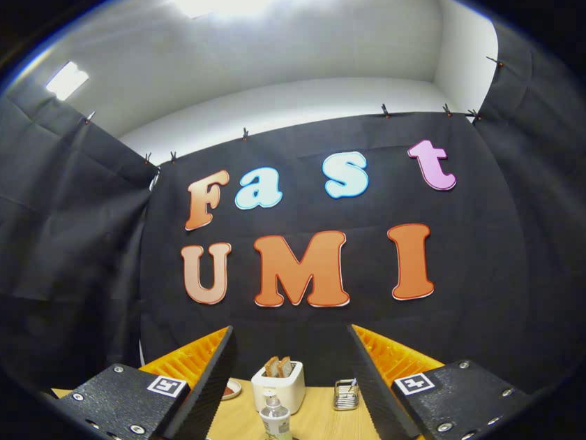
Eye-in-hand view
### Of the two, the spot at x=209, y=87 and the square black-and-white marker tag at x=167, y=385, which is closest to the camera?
Between the spot at x=209, y=87 and the square black-and-white marker tag at x=167, y=385, the lens is nearest to the square black-and-white marker tag at x=167, y=385.

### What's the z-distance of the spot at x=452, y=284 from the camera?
In camera coordinates, the spot at x=452, y=284 has a depth of 0.543 meters.

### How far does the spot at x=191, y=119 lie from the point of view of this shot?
Along the camera's viewing axis, the spot at x=191, y=119 is 1.537 meters out.

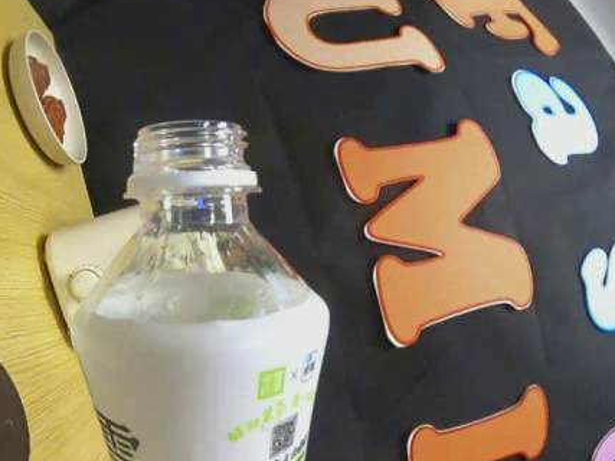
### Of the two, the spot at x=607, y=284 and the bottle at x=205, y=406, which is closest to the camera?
Between the spot at x=607, y=284 and the bottle at x=205, y=406, the lens is nearest to the bottle at x=205, y=406.

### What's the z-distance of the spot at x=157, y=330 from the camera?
In camera coordinates, the spot at x=157, y=330 has a depth of 0.076 meters.

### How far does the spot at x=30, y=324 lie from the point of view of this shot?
Along the camera's viewing axis, the spot at x=30, y=324 is 0.301 meters out.

